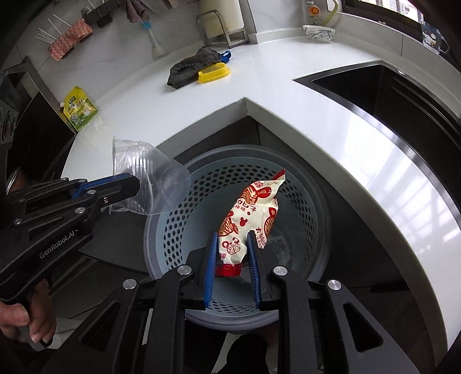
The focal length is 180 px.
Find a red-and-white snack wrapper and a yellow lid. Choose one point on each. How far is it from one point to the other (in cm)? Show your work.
Red-and-white snack wrapper: at (253, 213), depth ≈ 14.1 cm
Yellow lid: at (215, 72), depth ≈ 29.2 cm
Offset in the image plane ≈ 26.8 cm
Depth offset = 29.2 - 14.1 = 15.1 cm
Straight-line distance = √(offset in the image plane² + depth offset²) = √(26.8² + 15.1²) = 30.8 cm
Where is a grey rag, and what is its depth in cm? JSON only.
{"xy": [190, 66], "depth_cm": 32.2}
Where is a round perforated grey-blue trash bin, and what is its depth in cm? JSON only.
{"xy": [179, 230], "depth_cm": 32.0}
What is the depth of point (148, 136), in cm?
25.2
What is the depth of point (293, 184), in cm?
25.9
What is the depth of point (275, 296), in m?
0.064
